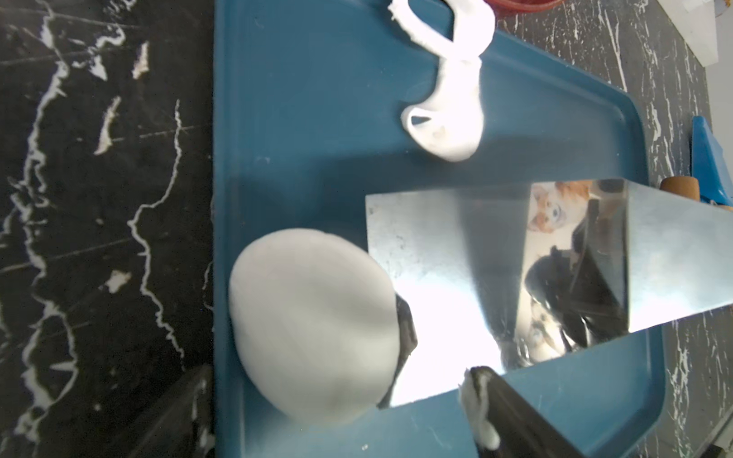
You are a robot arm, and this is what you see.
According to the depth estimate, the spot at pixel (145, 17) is 9 cm from the camera.
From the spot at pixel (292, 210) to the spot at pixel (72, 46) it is 8 cm.
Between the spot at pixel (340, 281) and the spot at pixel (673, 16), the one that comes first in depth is the spot at pixel (340, 281).
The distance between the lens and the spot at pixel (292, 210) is 12 cm.
